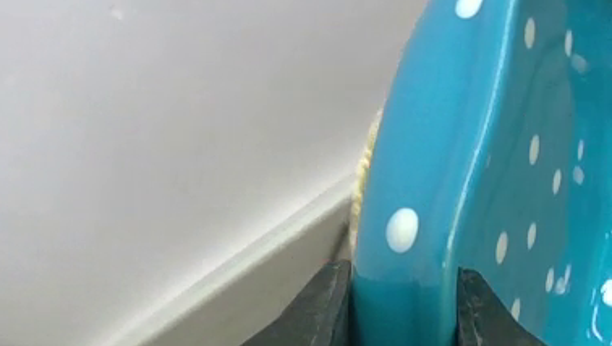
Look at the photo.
How far is the point at [381, 243] from where the picture was taken? A rough figure will do.
=> roughly 12 cm
What is the distance between the camera and the point at [26, 36]? A rough figure will do.
=> roughly 44 cm
What's the range from the camera to the point at [81, 207]? A rough figure will do.
=> roughly 52 cm
Depth order question: does the point at [229, 21] come after the point at [447, 170] going away from the camera? True or false?
=> true
Is the point at [263, 293] more distant from the camera than 99 cm? True or false?
=> false
How far does the point at [345, 320] lie from the point of view of this shot? A rough figure will do.
=> roughly 12 cm
